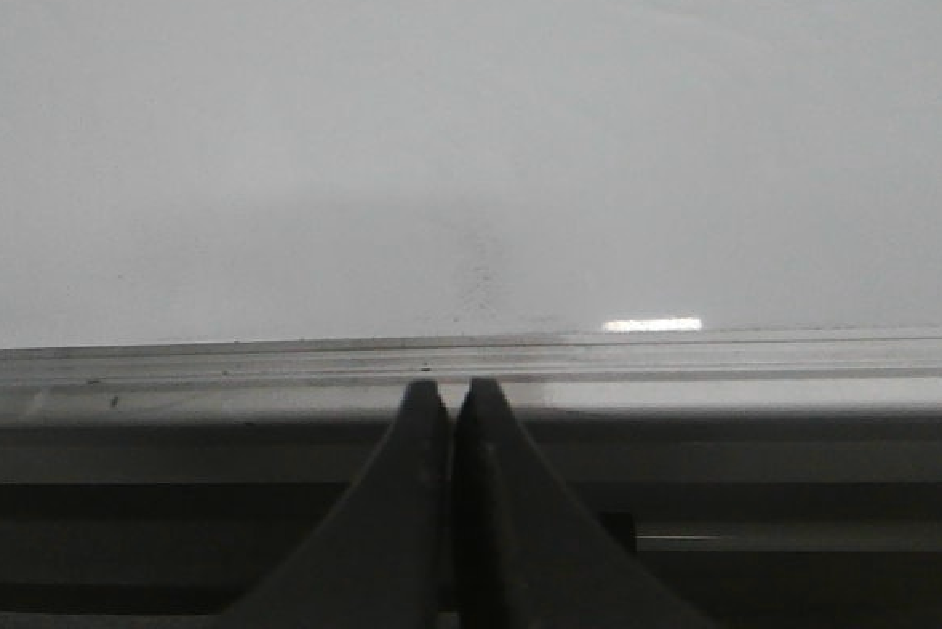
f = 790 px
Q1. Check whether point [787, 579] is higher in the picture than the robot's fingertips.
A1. nope

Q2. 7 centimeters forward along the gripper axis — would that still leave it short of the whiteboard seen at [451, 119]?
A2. yep

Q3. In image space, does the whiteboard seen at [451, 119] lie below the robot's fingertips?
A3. nope

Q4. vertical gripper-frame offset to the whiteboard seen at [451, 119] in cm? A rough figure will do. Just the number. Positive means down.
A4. -2

